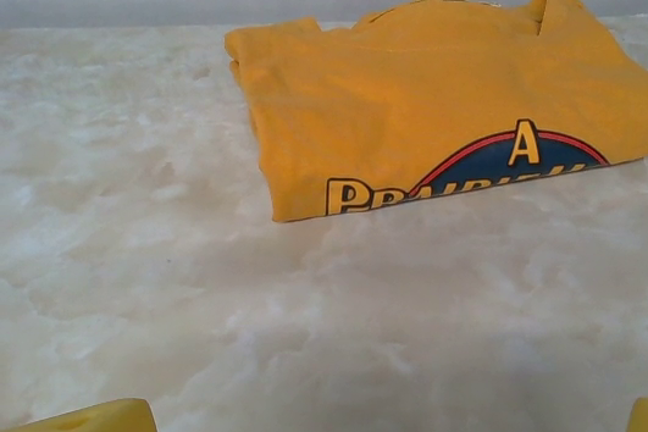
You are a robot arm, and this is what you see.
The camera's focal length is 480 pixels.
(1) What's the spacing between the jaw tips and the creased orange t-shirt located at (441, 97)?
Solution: Estimated at 186 millimeters.
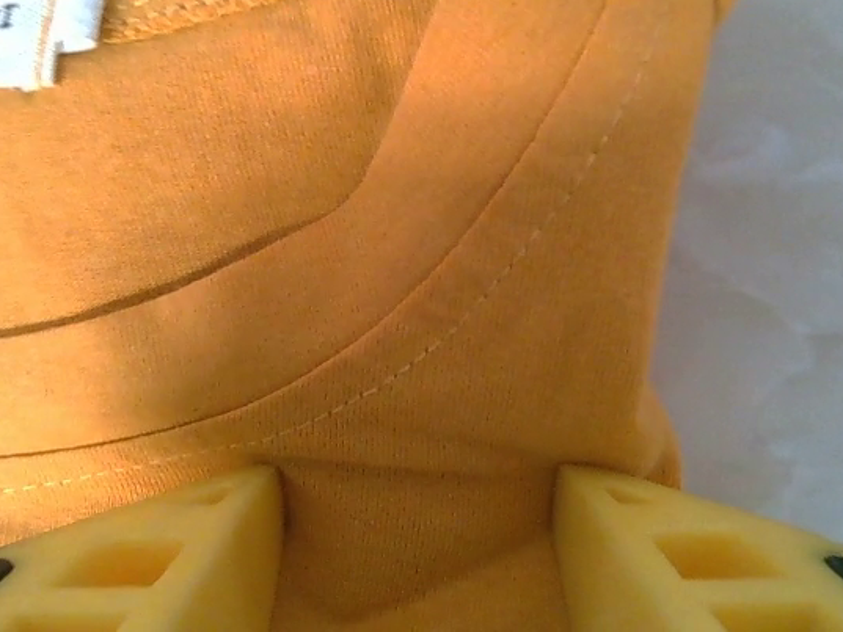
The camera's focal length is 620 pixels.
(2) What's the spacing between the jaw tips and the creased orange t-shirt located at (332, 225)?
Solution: Estimated at 43 millimeters.
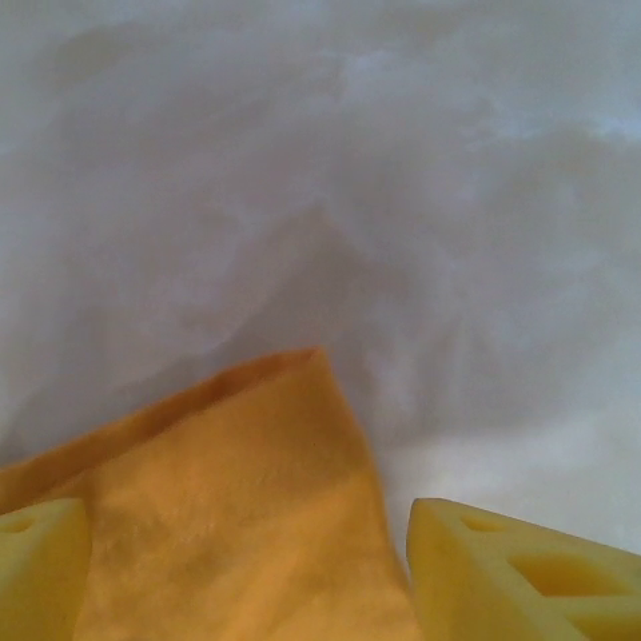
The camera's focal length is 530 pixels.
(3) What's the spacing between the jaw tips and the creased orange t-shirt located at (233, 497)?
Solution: Estimated at 9 millimeters.
